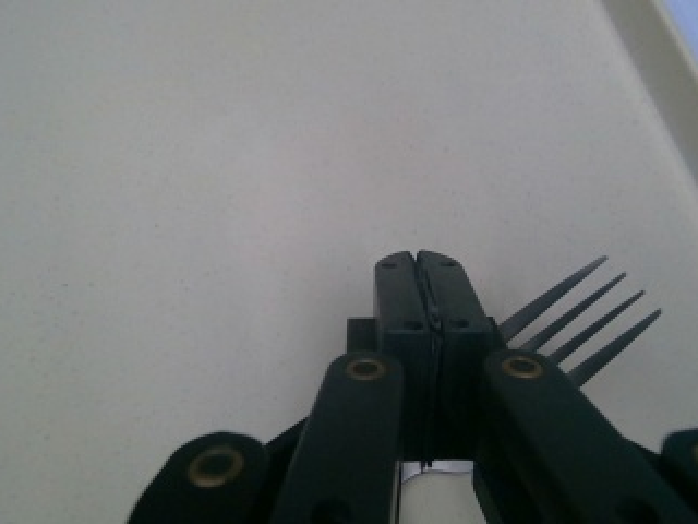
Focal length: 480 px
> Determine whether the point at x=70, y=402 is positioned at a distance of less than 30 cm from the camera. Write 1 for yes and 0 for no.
1
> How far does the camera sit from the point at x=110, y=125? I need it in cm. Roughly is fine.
15
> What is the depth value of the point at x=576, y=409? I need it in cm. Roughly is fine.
6
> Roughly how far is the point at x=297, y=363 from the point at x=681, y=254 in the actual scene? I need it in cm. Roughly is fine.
11
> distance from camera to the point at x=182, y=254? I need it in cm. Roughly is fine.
14
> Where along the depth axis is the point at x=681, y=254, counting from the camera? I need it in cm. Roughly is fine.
13
